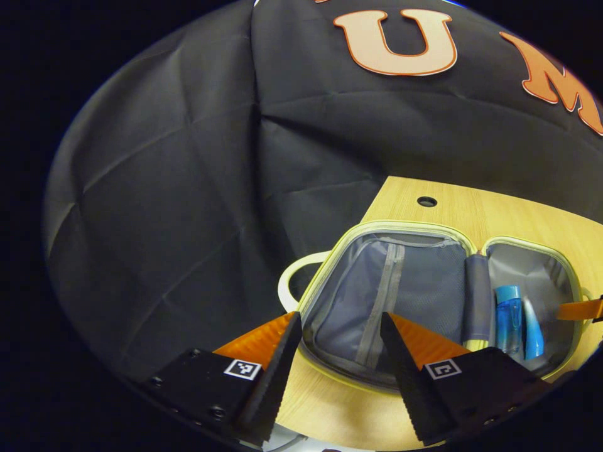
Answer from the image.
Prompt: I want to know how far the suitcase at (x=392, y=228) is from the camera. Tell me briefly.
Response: 33cm from the camera.

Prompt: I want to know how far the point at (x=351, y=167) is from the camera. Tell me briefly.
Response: 67cm from the camera.

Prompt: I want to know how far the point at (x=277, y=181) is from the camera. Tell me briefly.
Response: 71cm from the camera.

